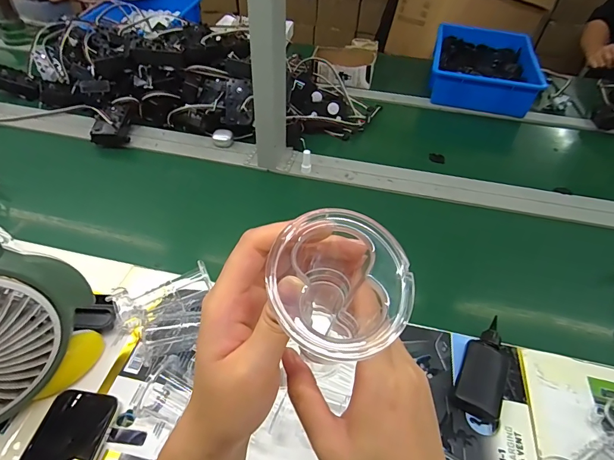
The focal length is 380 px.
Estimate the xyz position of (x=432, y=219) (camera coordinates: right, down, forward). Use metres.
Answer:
(0.287, -0.025, 0.873)

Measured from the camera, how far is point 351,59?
3.750 feet

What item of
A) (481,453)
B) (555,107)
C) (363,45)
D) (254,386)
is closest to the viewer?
(254,386)

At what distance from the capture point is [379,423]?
19.8 cm

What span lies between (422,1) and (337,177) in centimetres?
113.7

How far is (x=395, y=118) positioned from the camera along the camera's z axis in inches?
44.09

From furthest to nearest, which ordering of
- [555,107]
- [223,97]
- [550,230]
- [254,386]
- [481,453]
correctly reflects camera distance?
[555,107]
[223,97]
[550,230]
[481,453]
[254,386]

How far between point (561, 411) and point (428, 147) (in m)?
0.86

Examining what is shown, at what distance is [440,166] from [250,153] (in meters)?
0.68

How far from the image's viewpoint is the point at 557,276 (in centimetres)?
69.1

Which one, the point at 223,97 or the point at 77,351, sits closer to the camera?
the point at 77,351

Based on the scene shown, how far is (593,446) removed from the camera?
0.42m

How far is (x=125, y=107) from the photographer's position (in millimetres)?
842

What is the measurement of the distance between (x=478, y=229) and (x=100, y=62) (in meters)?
0.95

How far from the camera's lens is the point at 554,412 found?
0.47 metres

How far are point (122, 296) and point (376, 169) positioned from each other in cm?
55.3

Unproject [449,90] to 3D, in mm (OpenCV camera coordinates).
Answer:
(377, -370, 1009)

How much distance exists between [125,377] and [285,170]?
48.0 cm

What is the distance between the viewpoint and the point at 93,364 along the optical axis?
480 millimetres

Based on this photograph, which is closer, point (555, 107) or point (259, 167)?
point (259, 167)

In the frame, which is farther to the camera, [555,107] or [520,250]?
[555,107]

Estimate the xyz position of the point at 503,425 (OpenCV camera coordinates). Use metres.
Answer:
(0.236, 0.236, 0.458)

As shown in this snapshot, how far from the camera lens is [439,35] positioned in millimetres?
1198
